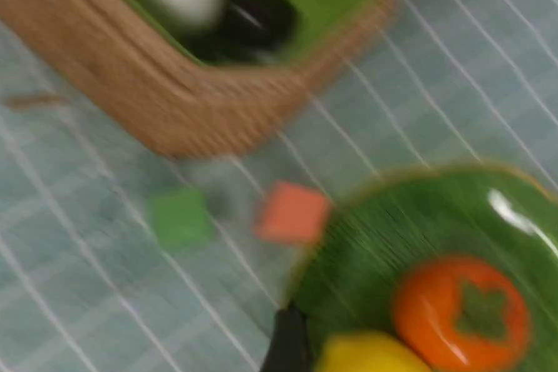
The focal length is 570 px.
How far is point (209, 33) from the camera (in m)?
0.401
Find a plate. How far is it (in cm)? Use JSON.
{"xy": [538, 230], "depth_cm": 41.3}
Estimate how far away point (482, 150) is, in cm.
46.0
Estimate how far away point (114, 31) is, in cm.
30.2
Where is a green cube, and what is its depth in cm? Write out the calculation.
Pixel: (180, 217)
Opposite edges: (149, 225), (209, 212)
Apparent size = √((209 - 149)² + (225 - 212)²) = 61 px
Actual size ≈ 4.0 cm
Distance from the camera = focal length · actual size / apparent size = 570 · 4.0 / 61 = 37.4 cm
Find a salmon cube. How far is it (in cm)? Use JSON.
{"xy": [294, 212], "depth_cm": 37.9}
